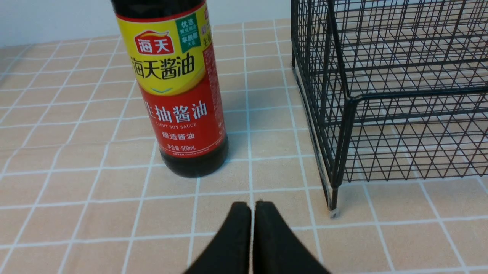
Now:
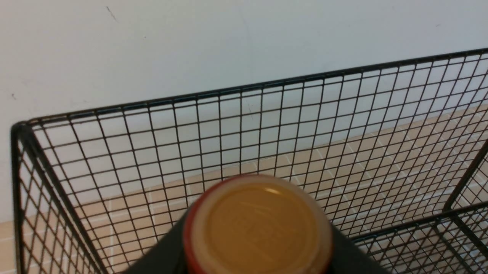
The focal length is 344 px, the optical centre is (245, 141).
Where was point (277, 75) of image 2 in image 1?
out of view
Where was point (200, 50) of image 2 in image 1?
out of view
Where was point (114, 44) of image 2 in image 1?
out of view
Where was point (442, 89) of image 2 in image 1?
out of view
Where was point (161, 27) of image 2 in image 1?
out of view
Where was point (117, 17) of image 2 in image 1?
out of view
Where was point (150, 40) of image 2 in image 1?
out of view
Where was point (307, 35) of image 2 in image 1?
out of view
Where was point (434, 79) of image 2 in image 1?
out of view
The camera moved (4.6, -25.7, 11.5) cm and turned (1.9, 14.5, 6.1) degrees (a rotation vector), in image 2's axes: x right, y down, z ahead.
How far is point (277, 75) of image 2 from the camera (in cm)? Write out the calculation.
Same point in image 1: out of view, so can't triangulate
Estimated depth ≈ 41.3 cm
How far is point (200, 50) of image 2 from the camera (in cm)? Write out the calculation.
Same point in image 1: out of view, so can't triangulate
Estimated depth ≈ 35.6 cm
